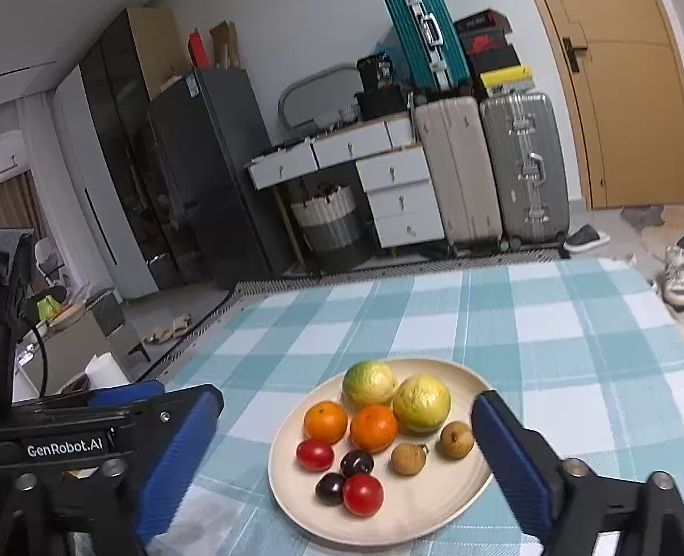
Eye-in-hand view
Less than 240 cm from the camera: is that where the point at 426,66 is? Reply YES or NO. YES.
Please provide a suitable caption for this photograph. A plate of assorted fruit rests on a checked tablecloth between the jaws of a gripper.
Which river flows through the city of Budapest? The Danube flows through Budapest.
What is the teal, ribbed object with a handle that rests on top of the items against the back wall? It is a suitcase.
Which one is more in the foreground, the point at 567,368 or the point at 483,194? Should be the point at 567,368.
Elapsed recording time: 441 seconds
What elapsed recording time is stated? The stated elapsed recording time is 441 seconds.
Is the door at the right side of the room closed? Yes, it is closed.
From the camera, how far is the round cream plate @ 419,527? The depth is 20.2 cm.
